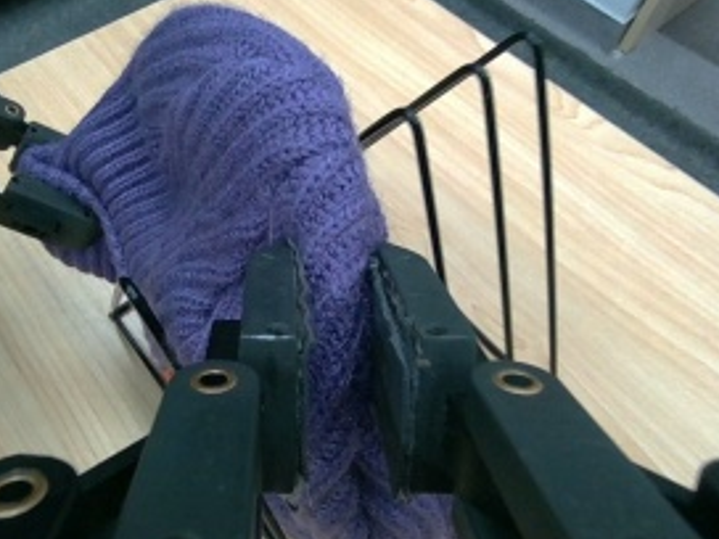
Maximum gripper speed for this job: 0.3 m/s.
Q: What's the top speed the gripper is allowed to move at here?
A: 0.3 m/s
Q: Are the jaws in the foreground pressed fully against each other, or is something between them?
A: They are not pressed together, because purple knitted fabric is between them.
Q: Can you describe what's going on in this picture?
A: A dark gripper in the foreground has a purple knitted item between its jaws, and another dark gripper is at the item's far left edge. The knit is draped by a black wire rack on a light wood-grain surface. Some grey flooring or similar material shows in the upper corners.
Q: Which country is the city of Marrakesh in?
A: Morocco
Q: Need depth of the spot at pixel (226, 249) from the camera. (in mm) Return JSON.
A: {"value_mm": 136}
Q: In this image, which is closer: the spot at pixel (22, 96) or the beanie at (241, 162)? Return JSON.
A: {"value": "beanie at (241, 162)"}
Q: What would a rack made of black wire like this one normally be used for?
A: Holding or organising items
